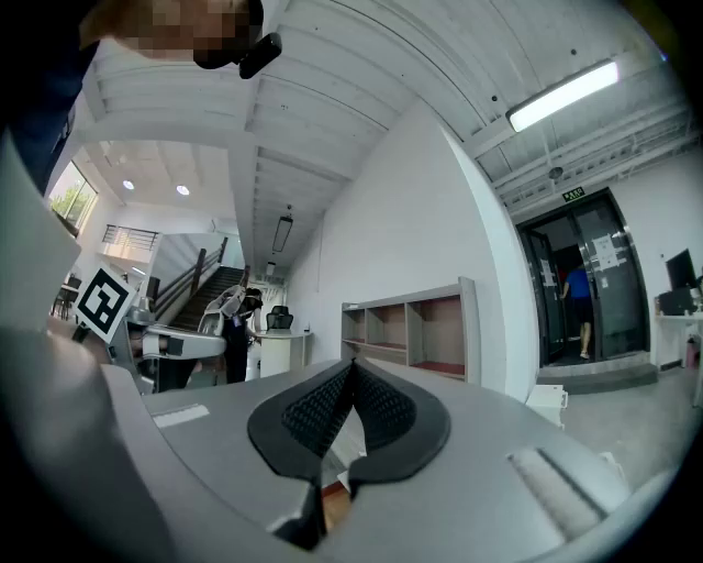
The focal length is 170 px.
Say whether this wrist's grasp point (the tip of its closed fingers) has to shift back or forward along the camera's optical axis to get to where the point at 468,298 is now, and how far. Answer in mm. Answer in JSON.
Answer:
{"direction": "forward", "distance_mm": 386}

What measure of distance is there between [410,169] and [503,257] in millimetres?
790

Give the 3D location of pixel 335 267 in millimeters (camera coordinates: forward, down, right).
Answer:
(1772, -97, -207)

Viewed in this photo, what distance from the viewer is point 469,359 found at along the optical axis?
42.5 centimetres

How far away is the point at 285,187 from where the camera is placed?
208.2 centimetres

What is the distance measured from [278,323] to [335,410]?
3172mm

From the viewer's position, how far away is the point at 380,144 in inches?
54.38

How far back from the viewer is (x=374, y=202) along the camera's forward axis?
1308 mm

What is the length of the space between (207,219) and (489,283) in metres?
5.798

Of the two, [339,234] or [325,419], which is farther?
[339,234]

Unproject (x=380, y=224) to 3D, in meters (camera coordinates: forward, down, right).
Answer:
(1.175, -0.379, 0.188)

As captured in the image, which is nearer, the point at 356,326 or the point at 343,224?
the point at 356,326

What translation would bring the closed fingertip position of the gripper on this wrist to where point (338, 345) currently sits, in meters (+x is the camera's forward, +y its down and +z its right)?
(1.305, 0.564, -0.135)

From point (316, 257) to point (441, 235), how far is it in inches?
79.30

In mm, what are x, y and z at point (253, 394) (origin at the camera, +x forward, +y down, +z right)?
(60, 55, -47)

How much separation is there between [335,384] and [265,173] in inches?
99.47

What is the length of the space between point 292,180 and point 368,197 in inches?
49.63

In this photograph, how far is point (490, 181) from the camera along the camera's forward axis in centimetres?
159.9

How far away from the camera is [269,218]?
2709 mm

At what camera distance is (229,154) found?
4.412 feet

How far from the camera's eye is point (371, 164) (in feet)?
4.800

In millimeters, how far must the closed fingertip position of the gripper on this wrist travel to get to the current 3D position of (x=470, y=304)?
560

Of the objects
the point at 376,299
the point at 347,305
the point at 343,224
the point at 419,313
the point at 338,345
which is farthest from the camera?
the point at 343,224

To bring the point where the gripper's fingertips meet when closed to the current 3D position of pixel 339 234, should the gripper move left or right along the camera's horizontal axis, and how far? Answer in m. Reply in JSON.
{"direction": "left", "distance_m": 0.161}

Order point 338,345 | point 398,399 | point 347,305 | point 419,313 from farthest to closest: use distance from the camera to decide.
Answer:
point 338,345
point 347,305
point 419,313
point 398,399

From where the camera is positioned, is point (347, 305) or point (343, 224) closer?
point (347, 305)

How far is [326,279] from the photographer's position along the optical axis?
1.952 m
